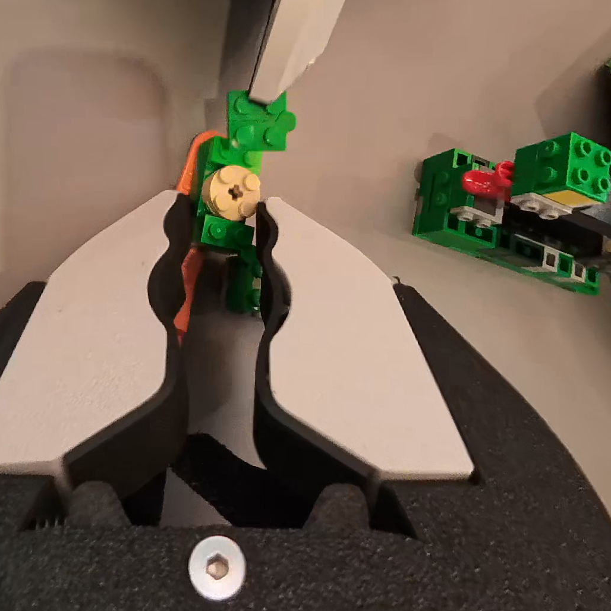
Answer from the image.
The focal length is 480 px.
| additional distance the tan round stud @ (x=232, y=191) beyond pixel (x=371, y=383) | 2 inches |
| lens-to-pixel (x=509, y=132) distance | 9 inches |
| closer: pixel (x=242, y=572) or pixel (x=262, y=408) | Pixel (x=242, y=572) |
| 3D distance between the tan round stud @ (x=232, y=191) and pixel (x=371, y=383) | 3 inches |
